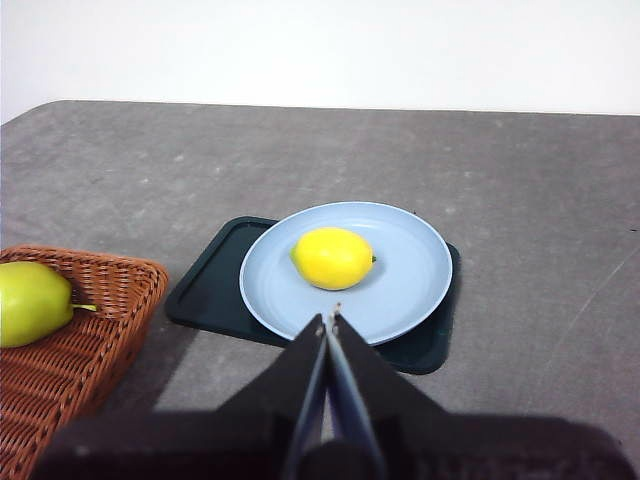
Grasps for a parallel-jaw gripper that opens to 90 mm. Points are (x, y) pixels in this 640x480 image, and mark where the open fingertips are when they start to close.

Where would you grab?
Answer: [[288, 259], [381, 262]]

